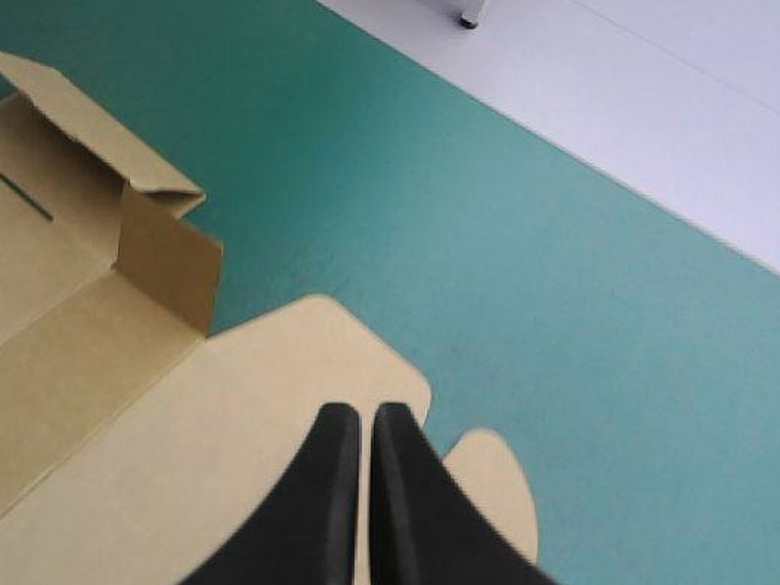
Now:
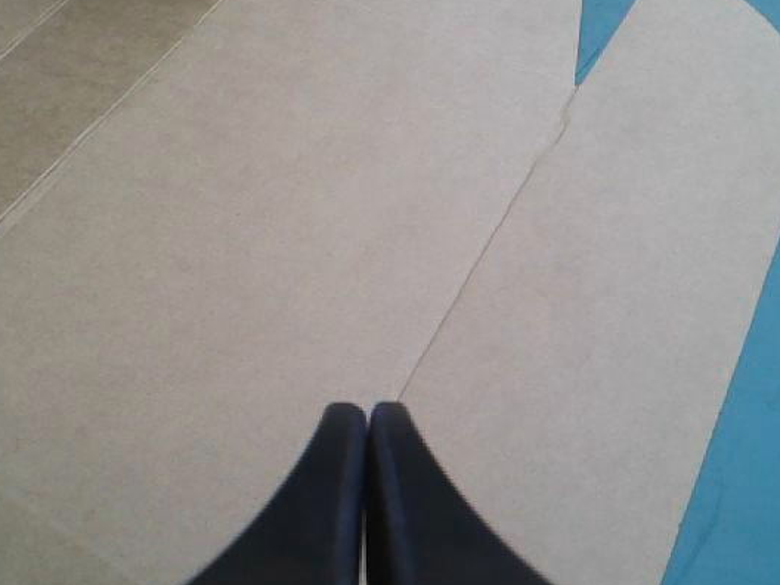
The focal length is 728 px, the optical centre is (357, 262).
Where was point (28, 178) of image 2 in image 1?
out of view
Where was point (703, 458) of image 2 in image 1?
out of view
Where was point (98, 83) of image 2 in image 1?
[53, 412]
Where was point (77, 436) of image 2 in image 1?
out of view
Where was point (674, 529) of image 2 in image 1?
out of view
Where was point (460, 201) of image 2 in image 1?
out of view
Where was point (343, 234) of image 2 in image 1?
out of view
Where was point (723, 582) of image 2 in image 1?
out of view
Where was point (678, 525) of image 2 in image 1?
out of view
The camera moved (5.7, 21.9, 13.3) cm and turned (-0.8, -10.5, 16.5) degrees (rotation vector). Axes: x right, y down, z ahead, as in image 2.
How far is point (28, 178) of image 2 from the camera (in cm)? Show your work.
Match in image 1: out of view, so can't triangulate
Depth by eye: about 33.5 cm
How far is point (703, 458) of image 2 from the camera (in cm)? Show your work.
Match in image 1: out of view, so can't triangulate
Depth by eye: about 24.8 cm
